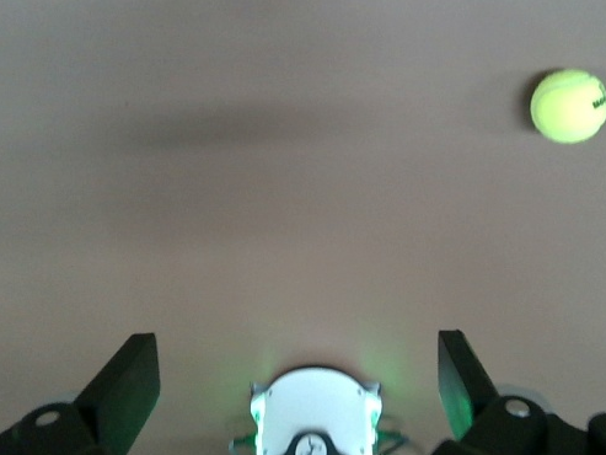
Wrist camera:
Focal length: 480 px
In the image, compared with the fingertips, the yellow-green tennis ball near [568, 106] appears higher.
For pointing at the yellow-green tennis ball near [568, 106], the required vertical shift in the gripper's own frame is up.
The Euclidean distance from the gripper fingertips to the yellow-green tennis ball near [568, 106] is 38 centimetres.
